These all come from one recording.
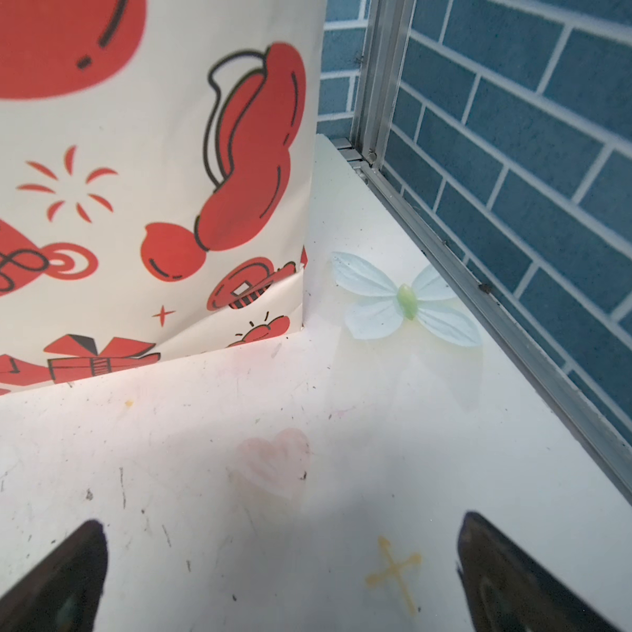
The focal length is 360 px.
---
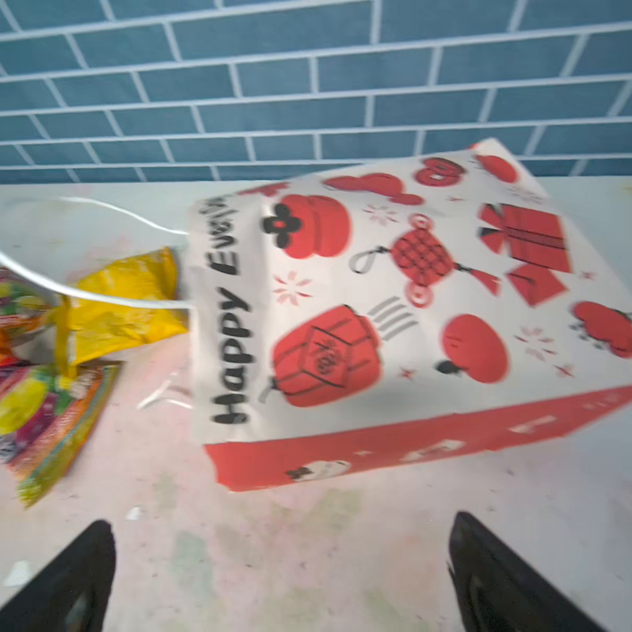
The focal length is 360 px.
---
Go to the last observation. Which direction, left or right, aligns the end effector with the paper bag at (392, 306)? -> Right.
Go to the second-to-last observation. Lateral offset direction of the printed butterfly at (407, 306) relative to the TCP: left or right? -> Right.
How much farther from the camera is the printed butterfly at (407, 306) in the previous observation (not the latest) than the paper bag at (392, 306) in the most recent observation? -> 4.4 centimeters.
